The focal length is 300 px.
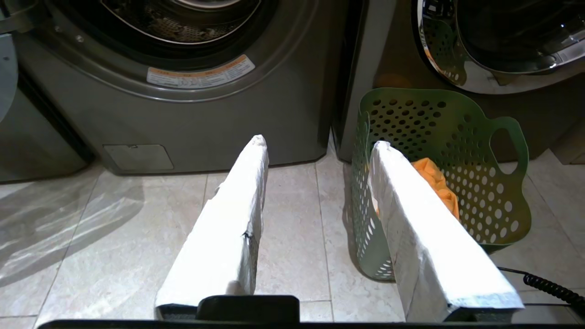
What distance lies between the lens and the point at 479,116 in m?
0.644

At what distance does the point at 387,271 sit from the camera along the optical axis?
0.641 metres

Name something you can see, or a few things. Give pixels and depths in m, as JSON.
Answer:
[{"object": "basket", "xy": [457, 137], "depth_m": 0.712}]

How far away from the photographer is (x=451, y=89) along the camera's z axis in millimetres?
683

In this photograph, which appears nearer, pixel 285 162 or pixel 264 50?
pixel 264 50

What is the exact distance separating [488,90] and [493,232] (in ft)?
1.082

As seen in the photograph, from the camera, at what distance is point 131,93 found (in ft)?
2.135

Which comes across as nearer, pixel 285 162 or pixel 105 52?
pixel 105 52

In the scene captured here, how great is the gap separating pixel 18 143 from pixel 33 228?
0.227 m

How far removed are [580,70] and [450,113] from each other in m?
0.274

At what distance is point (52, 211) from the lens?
0.822 m

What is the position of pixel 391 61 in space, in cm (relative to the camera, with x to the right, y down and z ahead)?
(21.5, -22.5, 63.1)

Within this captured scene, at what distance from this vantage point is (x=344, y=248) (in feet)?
2.514

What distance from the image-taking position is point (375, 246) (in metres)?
0.562

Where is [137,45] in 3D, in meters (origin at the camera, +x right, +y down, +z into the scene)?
(-0.315, -0.249, 0.611)

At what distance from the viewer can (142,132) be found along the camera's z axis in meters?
0.740

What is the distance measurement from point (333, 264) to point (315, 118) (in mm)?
374
